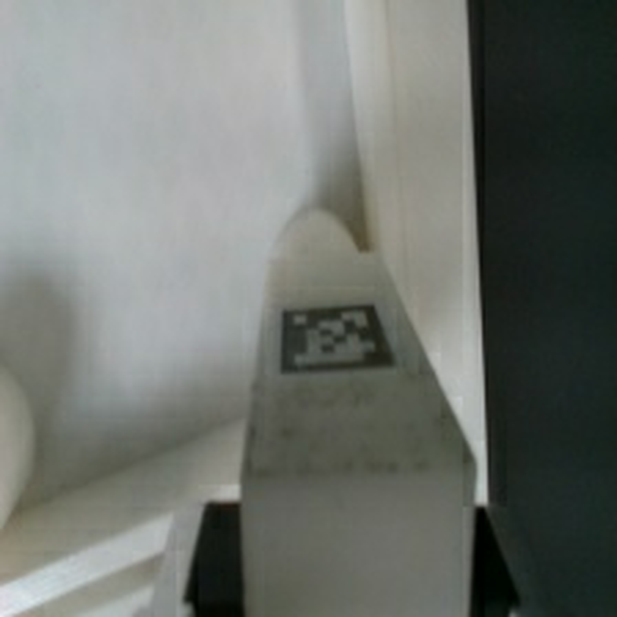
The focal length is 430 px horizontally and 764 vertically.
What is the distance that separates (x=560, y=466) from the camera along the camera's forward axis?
172 mm

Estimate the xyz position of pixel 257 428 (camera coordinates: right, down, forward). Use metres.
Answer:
(-0.008, 0.010, 0.065)

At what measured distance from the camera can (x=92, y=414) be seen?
14.8 cm

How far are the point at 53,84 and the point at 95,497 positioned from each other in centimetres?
7.5

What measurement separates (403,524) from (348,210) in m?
0.09

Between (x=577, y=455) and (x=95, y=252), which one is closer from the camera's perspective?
(x=95, y=252)

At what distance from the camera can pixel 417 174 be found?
0.12 meters

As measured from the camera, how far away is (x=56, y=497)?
0.15 meters

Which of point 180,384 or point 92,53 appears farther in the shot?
point 180,384

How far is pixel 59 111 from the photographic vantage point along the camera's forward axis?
0.13 m

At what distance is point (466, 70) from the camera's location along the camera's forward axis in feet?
0.37

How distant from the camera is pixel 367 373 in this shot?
7.4cm

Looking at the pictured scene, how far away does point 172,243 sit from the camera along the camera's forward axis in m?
0.14

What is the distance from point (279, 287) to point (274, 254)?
0.153 ft

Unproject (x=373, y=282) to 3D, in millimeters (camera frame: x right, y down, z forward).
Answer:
(14, -3, 99)

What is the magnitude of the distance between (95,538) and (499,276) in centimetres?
14.2

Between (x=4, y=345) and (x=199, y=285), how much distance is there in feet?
0.21

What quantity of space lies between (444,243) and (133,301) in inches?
3.87

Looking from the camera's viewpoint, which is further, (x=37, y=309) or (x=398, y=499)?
(x=37, y=309)

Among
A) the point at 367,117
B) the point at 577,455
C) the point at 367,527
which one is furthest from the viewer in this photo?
the point at 577,455

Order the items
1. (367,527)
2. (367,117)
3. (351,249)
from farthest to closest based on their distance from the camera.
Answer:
(351,249)
(367,117)
(367,527)

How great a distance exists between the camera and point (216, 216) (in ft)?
0.46

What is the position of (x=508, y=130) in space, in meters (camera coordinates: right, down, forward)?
(0.065, -0.033, 0.146)
